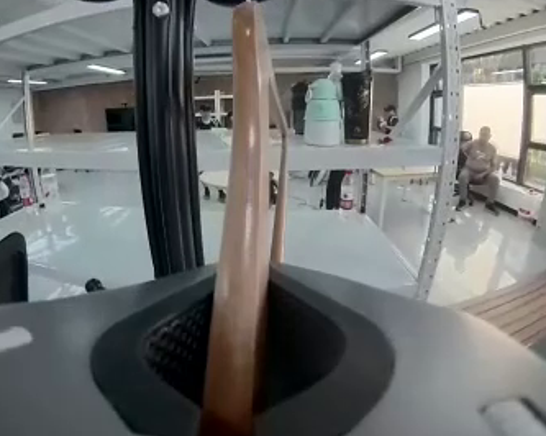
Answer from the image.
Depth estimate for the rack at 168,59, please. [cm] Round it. 14 cm.
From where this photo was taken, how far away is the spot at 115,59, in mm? That's 913 mm.
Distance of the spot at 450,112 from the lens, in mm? I'd estimate 516 mm.
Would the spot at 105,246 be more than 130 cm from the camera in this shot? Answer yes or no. No.
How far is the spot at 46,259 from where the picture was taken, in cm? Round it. It's roughly 75 cm from the lens.
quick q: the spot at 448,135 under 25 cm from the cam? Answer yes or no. No.
